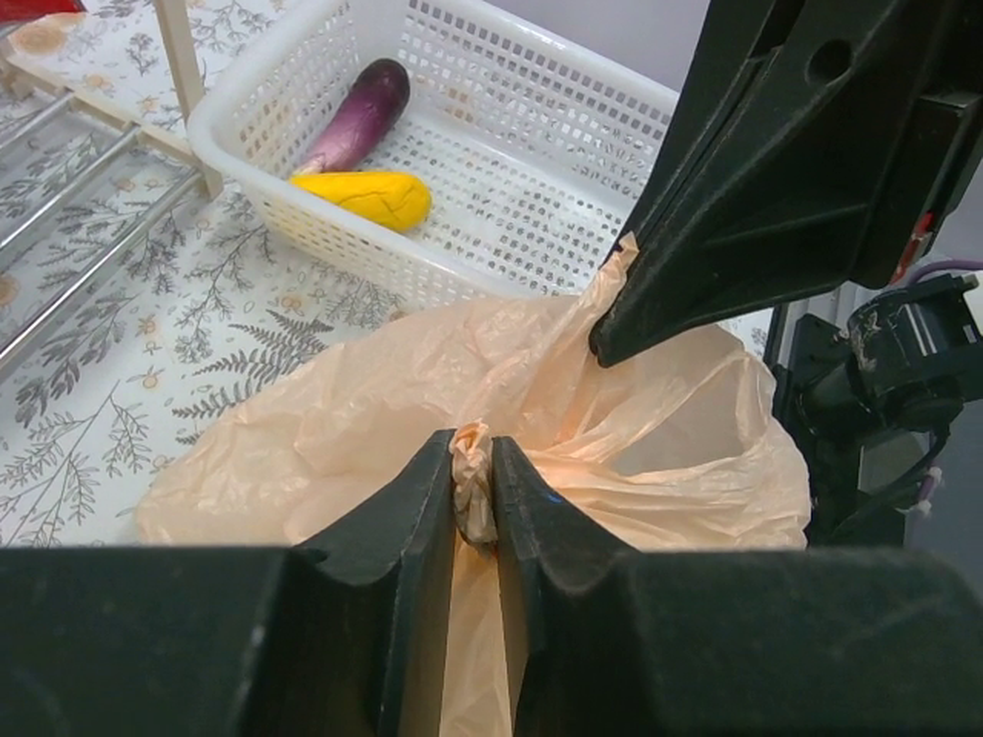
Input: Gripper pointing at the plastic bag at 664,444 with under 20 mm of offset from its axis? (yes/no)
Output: no
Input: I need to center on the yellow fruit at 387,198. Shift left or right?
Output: Left, judging by the image.
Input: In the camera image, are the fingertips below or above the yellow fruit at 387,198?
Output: In the camera image, the fingertips are below the yellow fruit at 387,198.
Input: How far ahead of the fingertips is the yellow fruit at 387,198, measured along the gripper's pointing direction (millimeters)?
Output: The yellow fruit at 387,198 is 298 mm ahead.
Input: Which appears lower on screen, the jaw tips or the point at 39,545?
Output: The point at 39,545 is lower in the shot.
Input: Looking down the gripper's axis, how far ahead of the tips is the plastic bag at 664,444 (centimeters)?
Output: About 1.6 cm.
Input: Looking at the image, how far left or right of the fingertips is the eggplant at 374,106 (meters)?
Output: About 0.086 m to the left, I think.
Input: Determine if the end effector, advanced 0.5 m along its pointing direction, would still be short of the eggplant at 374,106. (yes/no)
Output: no
